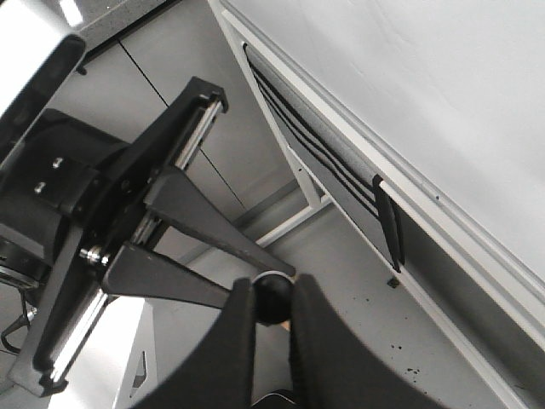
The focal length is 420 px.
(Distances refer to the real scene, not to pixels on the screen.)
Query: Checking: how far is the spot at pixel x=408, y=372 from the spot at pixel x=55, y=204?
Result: 109.4cm
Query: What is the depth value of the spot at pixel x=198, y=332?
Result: 134.3cm
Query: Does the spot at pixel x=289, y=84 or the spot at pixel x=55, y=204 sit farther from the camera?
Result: The spot at pixel x=289, y=84
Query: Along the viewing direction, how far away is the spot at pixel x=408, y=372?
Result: 107.1cm
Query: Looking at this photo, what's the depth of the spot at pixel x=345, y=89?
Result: 41.5cm
